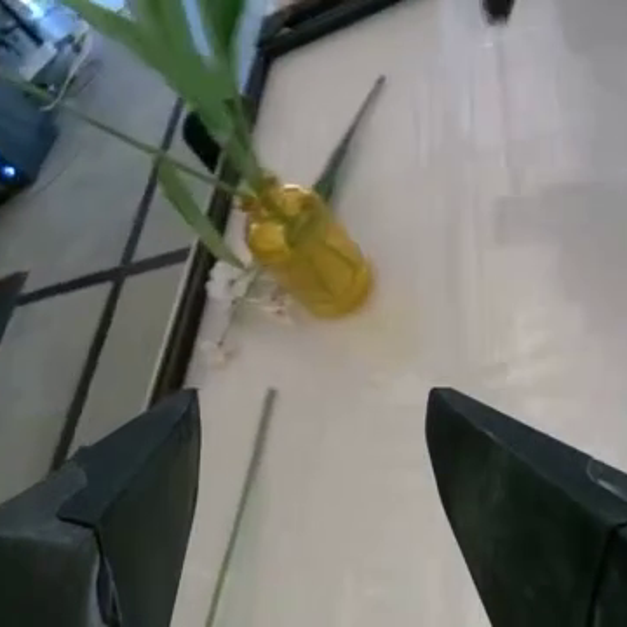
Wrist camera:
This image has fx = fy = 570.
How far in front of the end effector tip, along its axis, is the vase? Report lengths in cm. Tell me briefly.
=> 29.6cm along the approach axis.
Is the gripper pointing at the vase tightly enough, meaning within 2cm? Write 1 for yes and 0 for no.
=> 0
